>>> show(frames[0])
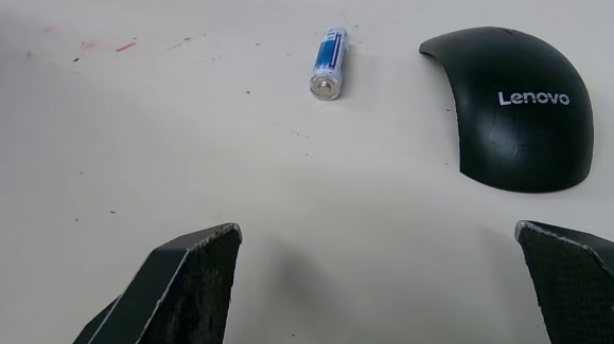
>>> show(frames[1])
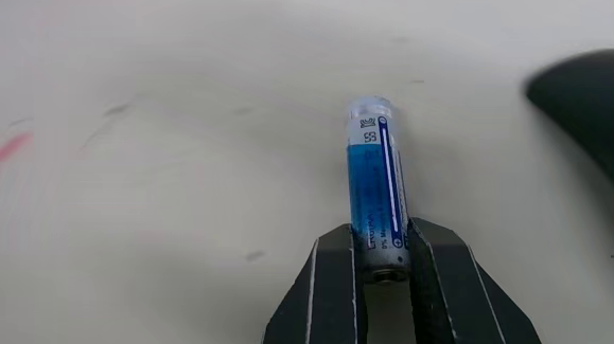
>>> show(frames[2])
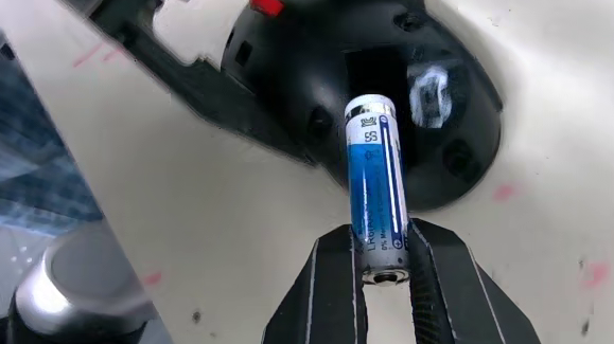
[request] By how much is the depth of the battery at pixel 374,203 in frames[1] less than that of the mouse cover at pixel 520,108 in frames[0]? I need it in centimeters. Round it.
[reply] 5 centimeters
